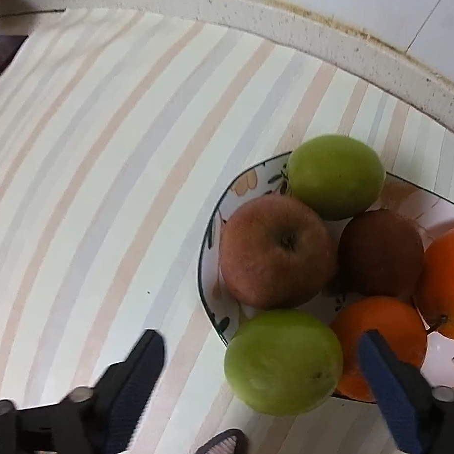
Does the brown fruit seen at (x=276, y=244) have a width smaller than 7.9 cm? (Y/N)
Y
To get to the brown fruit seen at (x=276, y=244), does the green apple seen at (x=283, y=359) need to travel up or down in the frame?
Up
